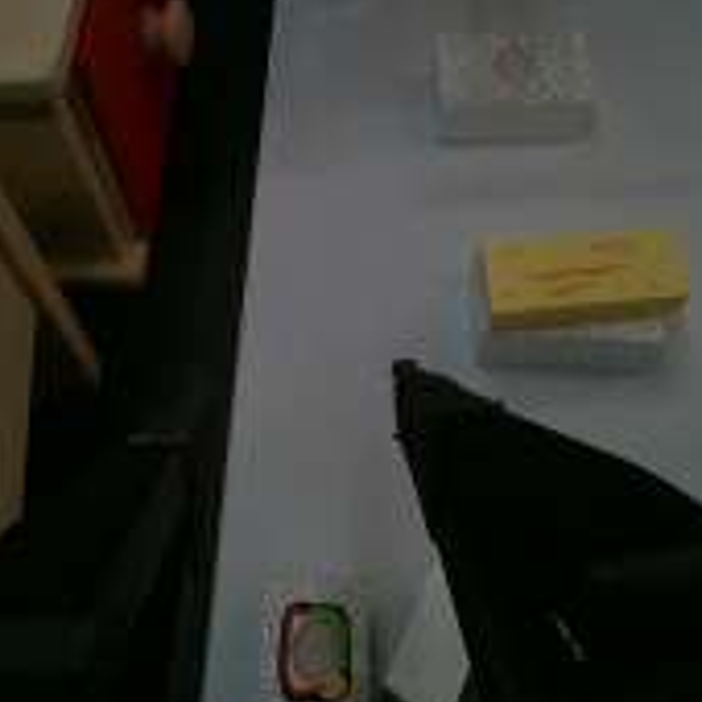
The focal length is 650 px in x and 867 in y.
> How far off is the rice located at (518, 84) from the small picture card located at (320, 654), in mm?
198
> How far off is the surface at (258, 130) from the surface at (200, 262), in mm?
62
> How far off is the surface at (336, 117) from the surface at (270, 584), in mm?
171
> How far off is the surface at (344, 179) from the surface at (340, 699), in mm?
169
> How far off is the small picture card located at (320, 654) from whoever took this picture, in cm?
22.1
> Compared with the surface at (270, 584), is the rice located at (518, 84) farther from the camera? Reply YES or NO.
YES
